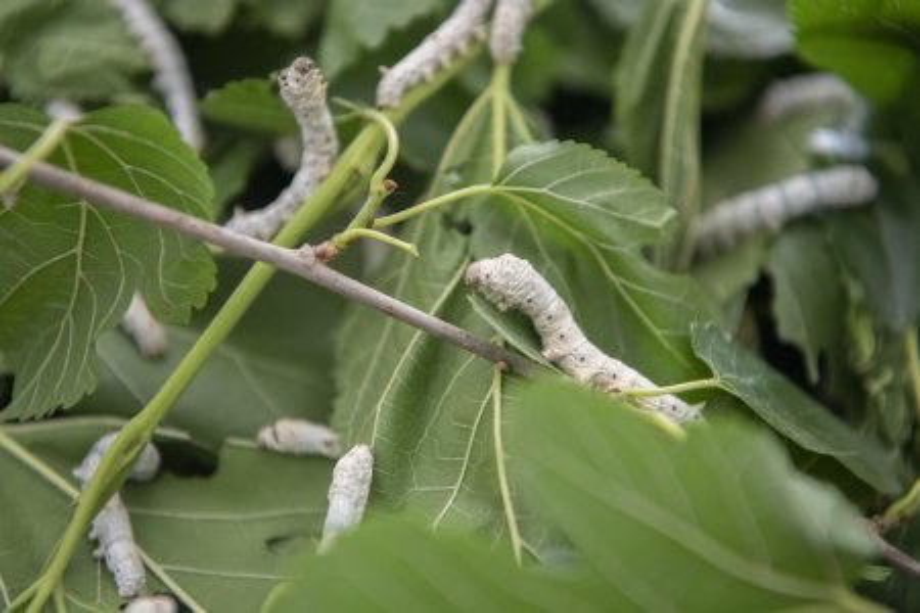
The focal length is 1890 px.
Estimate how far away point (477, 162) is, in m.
0.51
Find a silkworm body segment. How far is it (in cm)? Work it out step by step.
Location: (565, 332)
Edge pixels: (475, 262), (683, 421)
Span in pixels = √((683 - 475)² + (421 - 262)²) = 262 px
Physical span ≈ 6.1 cm
Distance from the camera = focal length × physical span / span in pixels = 1890 × 6.1 / 262 = 44.0 cm
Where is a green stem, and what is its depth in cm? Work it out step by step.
Location: (503, 470)
Edge pixels: (495, 368), (518, 564)
Span in pixels = √((518 - 495)² + (564 - 368)²) = 197 px
Physical span ≈ 4.5 cm
Distance from the camera = focal length × physical span / span in pixels = 1890 × 4.5 / 197 = 43.2 cm
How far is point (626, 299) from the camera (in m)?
0.48
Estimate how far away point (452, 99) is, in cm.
57.3
